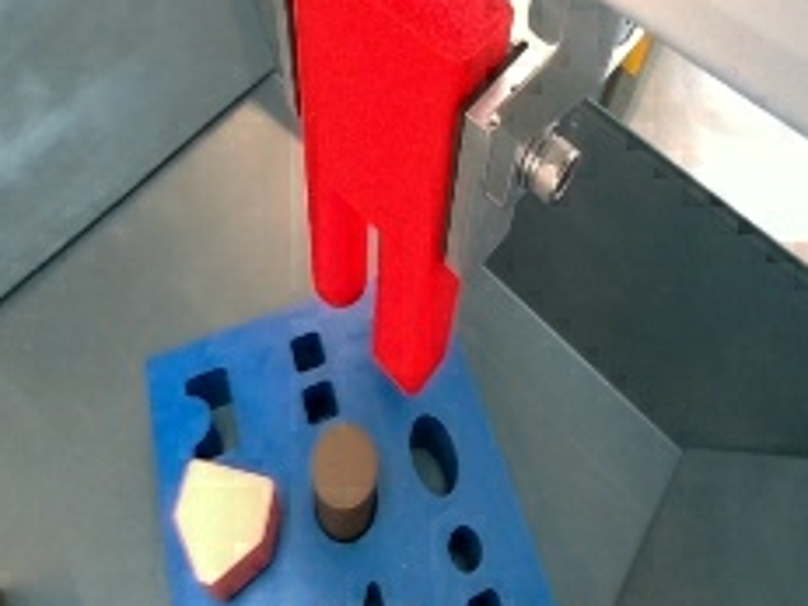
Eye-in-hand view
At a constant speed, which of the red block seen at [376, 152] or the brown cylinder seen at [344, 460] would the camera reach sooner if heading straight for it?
the red block
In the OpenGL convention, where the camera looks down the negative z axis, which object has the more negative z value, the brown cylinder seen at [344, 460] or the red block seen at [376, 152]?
the brown cylinder
